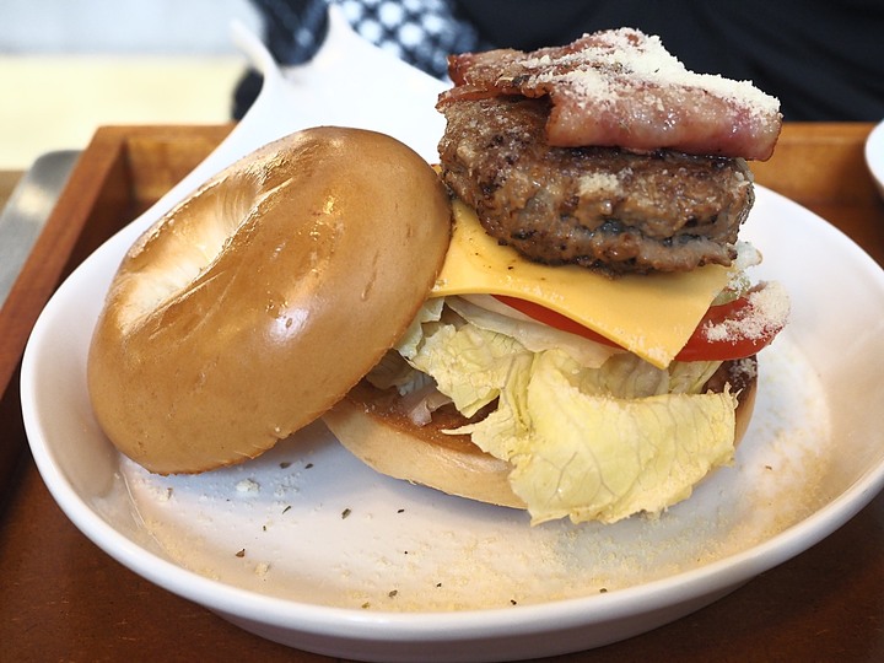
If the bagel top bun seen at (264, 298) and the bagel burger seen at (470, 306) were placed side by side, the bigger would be the bagel burger.
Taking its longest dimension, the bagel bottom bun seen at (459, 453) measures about 103 mm.
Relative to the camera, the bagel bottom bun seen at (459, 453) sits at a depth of 319 mm.
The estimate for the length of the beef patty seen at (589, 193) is 73 mm.
